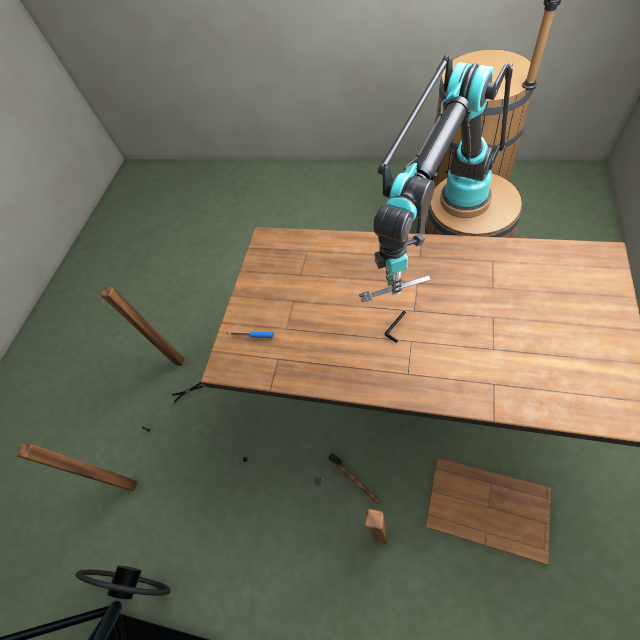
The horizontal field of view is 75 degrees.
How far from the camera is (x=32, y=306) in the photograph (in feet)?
9.207

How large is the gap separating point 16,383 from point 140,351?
77.8cm

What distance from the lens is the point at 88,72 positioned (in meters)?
2.875

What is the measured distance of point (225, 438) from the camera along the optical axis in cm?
214.1

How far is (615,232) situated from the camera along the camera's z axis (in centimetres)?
241.3

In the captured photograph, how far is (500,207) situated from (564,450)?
111.5 centimetres

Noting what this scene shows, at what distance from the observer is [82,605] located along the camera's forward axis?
185.0 cm

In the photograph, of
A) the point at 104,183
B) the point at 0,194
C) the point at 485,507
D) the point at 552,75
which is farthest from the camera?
the point at 104,183

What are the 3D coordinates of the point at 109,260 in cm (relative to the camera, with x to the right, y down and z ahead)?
(-147.4, -41.7, 293.1)

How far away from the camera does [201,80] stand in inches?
108.82

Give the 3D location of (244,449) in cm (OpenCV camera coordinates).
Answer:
(-37.8, 64.9, 209.6)

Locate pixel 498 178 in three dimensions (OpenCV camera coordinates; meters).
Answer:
(0.754, -0.597, 1.767)

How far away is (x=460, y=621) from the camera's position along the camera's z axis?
162.0 cm

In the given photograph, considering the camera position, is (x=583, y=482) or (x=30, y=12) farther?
(x=30, y=12)

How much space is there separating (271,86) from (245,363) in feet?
6.817

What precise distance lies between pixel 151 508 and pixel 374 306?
148.4 cm

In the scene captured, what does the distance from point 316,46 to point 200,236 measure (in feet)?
4.533

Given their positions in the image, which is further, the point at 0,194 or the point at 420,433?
the point at 0,194

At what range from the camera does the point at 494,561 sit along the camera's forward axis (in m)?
1.702

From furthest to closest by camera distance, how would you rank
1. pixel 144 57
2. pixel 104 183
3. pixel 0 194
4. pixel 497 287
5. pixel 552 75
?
1. pixel 104 183
2. pixel 144 57
3. pixel 0 194
4. pixel 552 75
5. pixel 497 287

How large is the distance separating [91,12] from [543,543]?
367.0cm

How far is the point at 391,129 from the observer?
2.806 metres
